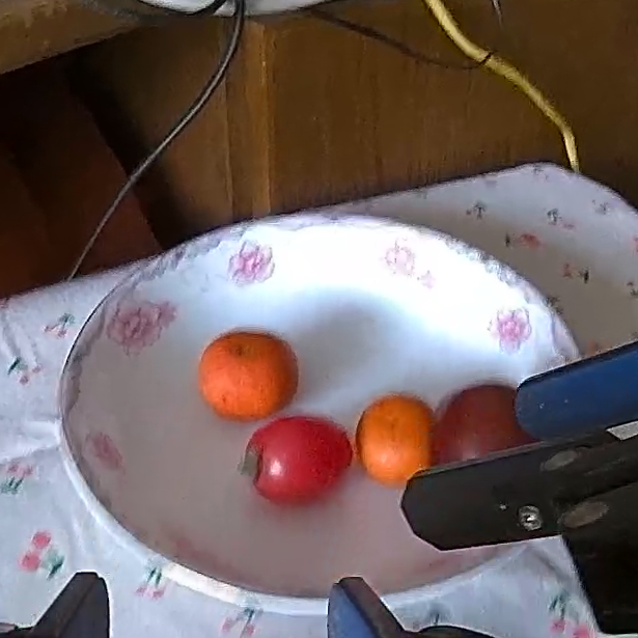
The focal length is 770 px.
If the image were spun half a turn in its own plane, would the dark red fruit at column 474, row 421 lie to the right or left of the red tomato at column 300, row 459?
Left
Is the dark red fruit at column 474, row 421's pixel x-coordinate greater than half the image width?
Yes
Mirror this picture across its horizontal midline: is the white flowered plate at column 171, row 306 now left or right of centre?
Left
